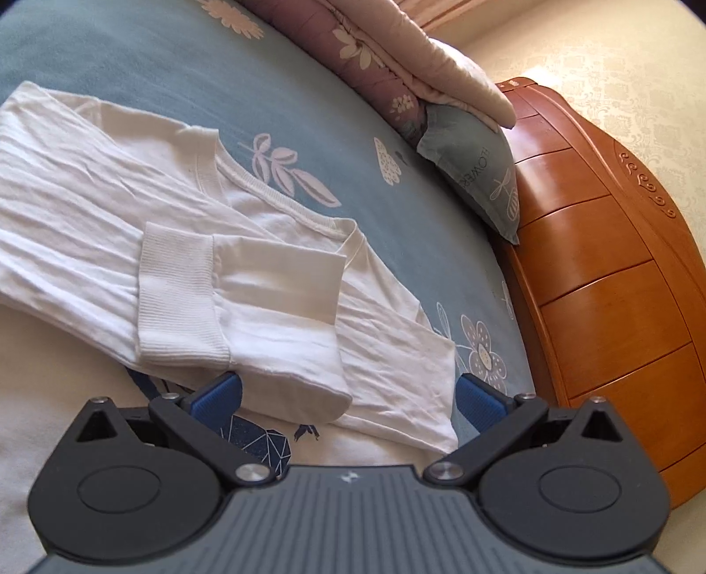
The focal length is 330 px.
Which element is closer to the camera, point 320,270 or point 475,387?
point 475,387

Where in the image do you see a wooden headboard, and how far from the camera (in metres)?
(609, 283), 0.653 metres

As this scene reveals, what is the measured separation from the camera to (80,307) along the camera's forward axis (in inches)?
4.36

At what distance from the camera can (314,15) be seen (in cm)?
49.1

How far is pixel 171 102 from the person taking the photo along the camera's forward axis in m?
0.22

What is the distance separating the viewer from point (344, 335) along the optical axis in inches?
9.53

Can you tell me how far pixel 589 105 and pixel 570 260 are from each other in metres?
0.88

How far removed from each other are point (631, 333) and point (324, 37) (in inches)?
38.02

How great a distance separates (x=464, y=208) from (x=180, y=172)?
789 millimetres

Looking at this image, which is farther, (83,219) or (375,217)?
(375,217)

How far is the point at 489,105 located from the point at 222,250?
829 millimetres

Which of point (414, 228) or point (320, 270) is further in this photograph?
point (414, 228)

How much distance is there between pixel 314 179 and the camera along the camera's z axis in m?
0.33

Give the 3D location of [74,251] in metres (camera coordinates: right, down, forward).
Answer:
(-0.133, -0.022, 0.117)

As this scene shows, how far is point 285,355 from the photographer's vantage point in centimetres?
16.8

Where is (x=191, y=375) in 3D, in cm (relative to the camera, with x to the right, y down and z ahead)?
(-7.8, 3.8, 14.6)

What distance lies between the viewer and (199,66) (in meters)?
0.26

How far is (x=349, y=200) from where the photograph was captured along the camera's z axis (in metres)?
0.36
